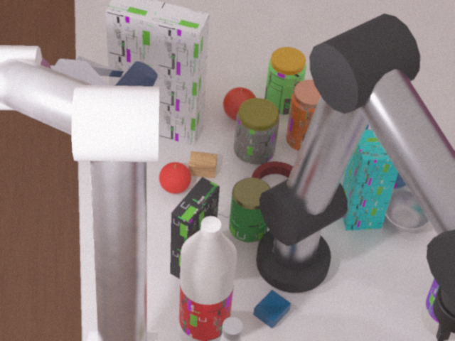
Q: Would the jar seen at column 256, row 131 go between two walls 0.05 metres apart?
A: No.
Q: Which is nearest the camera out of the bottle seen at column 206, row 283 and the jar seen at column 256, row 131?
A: The bottle.
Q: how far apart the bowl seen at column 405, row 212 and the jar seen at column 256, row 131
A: 0.33 metres.
